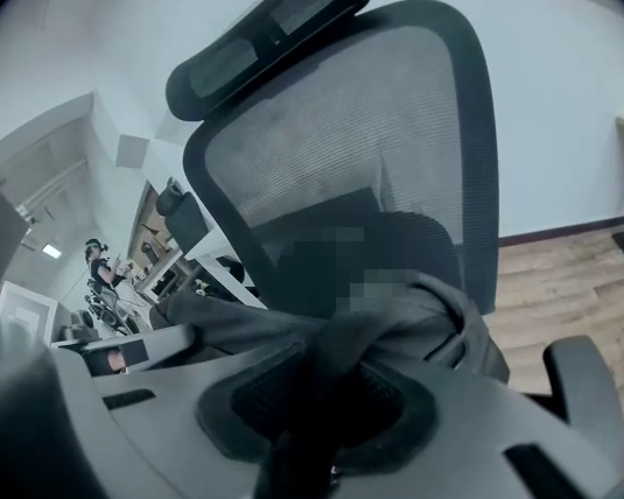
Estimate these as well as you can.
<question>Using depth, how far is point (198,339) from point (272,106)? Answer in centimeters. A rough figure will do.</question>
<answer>Around 31 cm.</answer>
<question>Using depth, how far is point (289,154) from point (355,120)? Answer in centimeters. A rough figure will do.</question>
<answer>Around 11 cm.</answer>
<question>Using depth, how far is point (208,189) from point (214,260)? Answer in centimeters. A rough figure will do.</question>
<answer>Around 51 cm.</answer>
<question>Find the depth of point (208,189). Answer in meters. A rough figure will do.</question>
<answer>Around 0.32 m.</answer>
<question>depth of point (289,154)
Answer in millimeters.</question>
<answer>Around 249 mm.</answer>
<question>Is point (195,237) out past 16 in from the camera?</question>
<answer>Yes.</answer>
